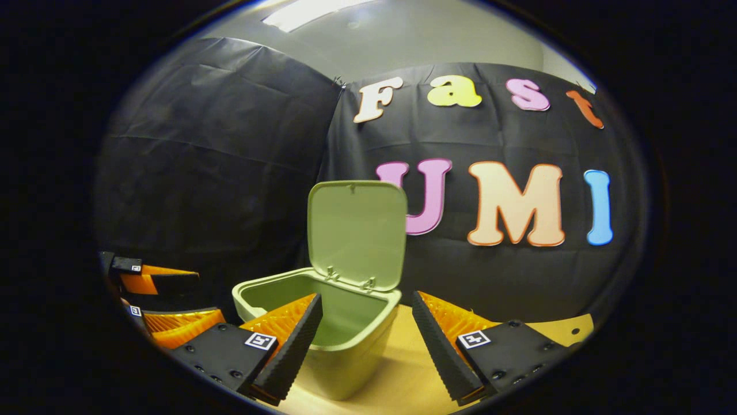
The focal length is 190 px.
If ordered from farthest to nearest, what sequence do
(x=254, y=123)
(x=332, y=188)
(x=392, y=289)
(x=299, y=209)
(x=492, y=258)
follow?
(x=299, y=209), (x=254, y=123), (x=492, y=258), (x=332, y=188), (x=392, y=289)

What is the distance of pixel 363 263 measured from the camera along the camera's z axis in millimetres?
315

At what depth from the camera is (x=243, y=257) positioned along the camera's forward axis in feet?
1.994

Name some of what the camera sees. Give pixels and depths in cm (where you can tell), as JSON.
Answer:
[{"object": "wooden desk", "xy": [403, 369]}, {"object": "lid", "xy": [357, 233], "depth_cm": 31.6}, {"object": "bin", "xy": [322, 340]}]

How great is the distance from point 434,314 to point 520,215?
0.585 m

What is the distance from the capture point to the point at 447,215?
0.610m

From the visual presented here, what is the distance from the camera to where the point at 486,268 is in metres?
0.515

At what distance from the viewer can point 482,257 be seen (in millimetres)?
527

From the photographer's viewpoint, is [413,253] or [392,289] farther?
[413,253]

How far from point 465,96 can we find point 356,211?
78.0 centimetres

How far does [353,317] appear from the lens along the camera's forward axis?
319 millimetres

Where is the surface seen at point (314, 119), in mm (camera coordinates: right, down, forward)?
(-294, -555, 830)

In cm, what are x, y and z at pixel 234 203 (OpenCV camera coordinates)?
(-51.9, -3.9, 56.5)

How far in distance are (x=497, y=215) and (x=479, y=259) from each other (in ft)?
0.590

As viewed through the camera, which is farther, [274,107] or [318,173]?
[318,173]

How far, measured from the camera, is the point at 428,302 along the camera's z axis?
0.127 metres

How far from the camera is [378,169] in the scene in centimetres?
77.7

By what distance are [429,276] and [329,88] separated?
48.87 inches
